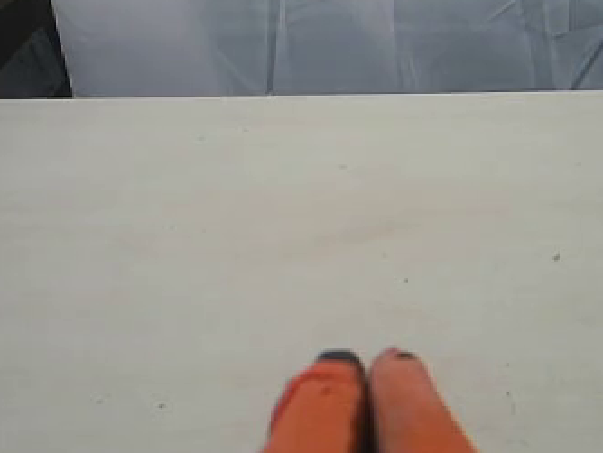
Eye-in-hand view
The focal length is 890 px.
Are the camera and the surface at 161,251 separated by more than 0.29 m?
yep

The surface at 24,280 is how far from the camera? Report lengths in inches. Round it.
20 in

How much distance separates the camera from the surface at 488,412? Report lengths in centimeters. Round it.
39 cm

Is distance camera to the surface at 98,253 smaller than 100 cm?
yep

